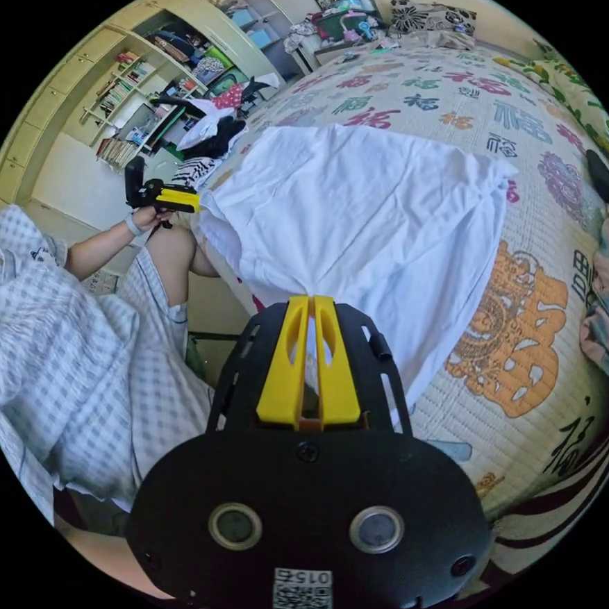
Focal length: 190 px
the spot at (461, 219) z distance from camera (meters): 0.151
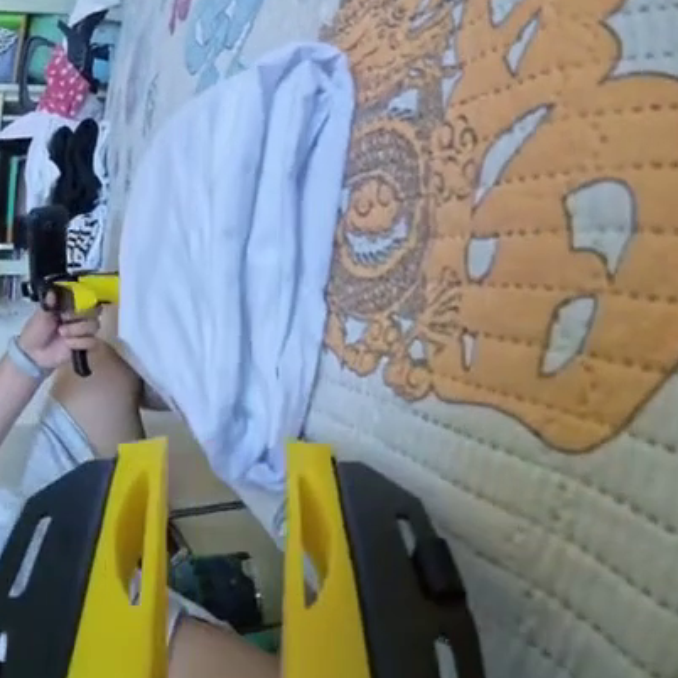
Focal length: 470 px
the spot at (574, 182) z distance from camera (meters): 0.100
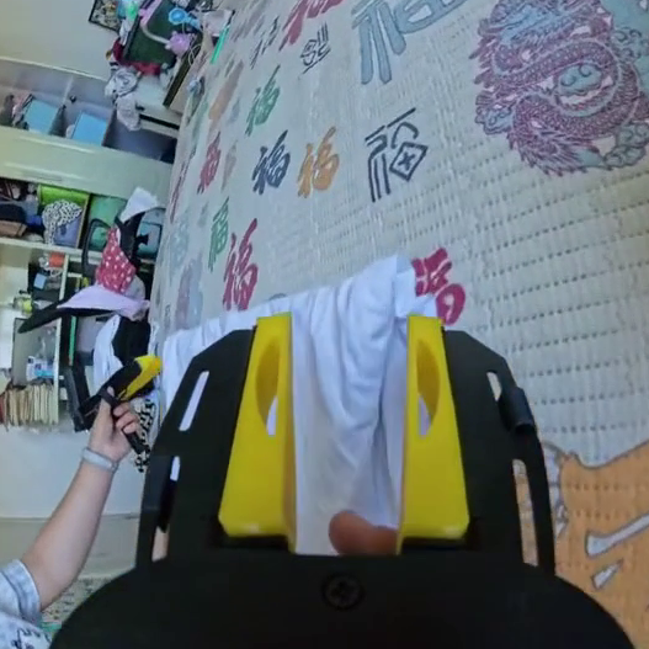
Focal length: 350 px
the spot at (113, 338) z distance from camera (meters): 0.733
